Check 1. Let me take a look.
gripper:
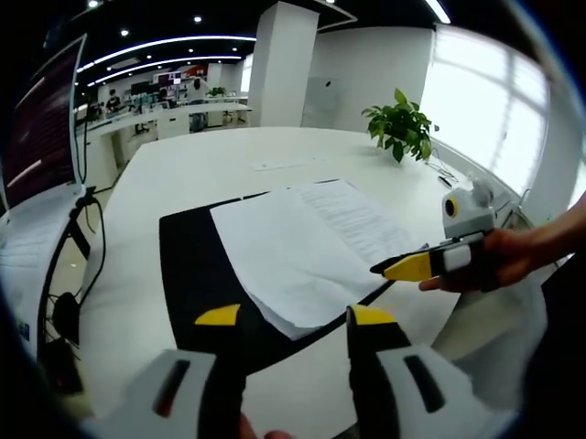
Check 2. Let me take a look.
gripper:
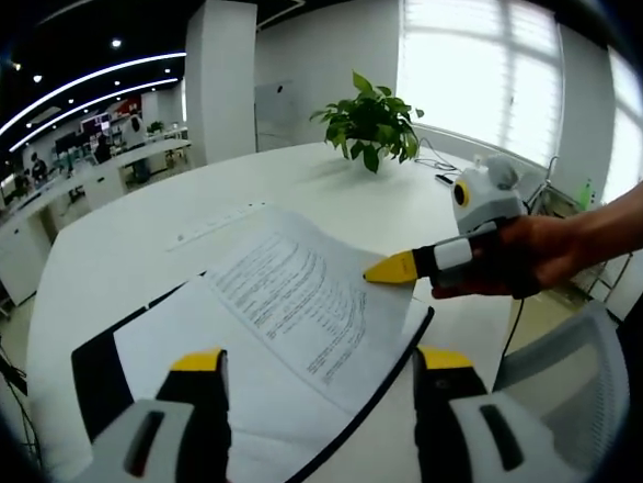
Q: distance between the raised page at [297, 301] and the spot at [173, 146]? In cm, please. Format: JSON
{"answer_cm": 229.2}
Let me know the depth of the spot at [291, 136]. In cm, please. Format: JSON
{"answer_cm": 308.7}
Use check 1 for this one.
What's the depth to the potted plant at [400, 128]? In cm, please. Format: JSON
{"answer_cm": 73.6}
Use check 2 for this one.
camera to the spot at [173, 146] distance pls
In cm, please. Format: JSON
{"answer_cm": 179.0}
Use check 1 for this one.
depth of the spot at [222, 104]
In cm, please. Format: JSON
{"answer_cm": 233.9}
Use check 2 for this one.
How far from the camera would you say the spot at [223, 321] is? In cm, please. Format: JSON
{"answer_cm": 26.7}
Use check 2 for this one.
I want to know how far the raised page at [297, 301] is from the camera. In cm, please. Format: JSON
{"answer_cm": 30.3}
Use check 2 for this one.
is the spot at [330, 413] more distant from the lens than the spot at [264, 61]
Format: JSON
{"answer": false}
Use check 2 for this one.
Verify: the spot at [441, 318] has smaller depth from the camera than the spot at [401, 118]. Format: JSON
{"answer": true}
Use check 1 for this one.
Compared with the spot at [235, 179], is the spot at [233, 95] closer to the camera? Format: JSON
{"answer": false}
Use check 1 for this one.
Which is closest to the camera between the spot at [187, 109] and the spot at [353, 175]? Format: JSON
{"answer": "spot at [353, 175]"}
